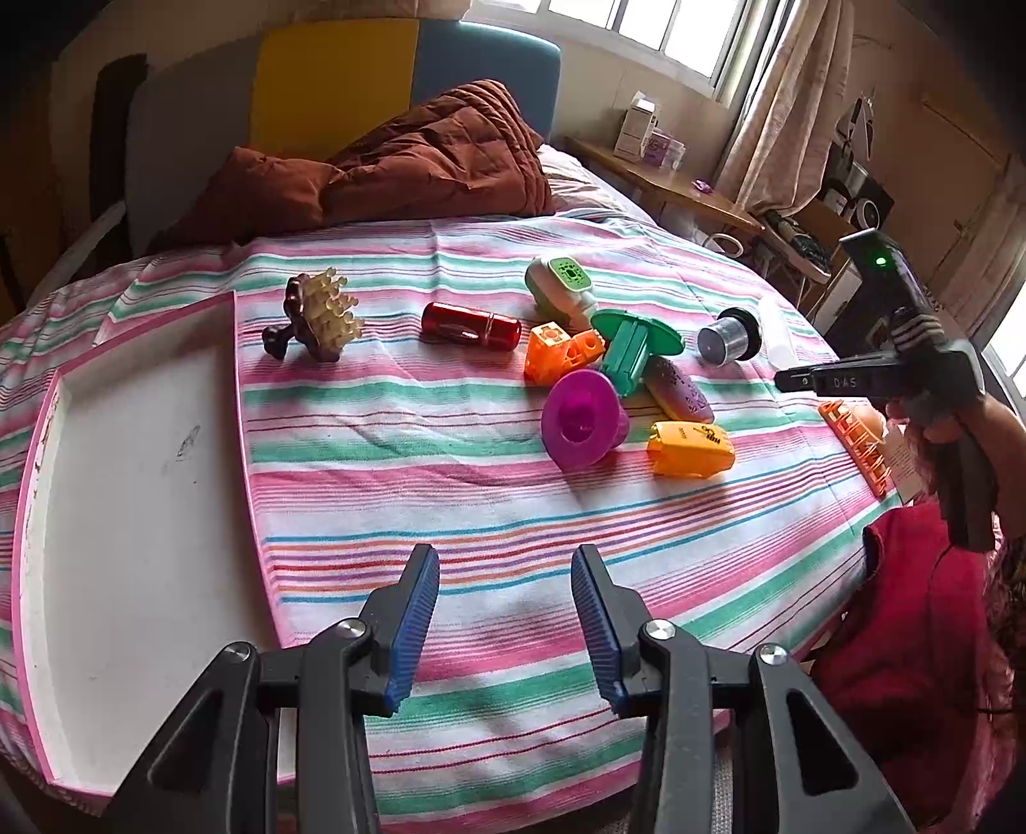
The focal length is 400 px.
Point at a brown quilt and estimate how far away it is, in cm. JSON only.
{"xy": [461, 154], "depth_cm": 41.8}
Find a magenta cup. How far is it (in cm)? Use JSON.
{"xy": [585, 421], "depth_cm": 22.4}
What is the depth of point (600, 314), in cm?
28.5
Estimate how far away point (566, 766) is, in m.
0.131
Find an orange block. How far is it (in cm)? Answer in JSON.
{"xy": [553, 354], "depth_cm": 25.0}
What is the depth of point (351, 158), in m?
0.426
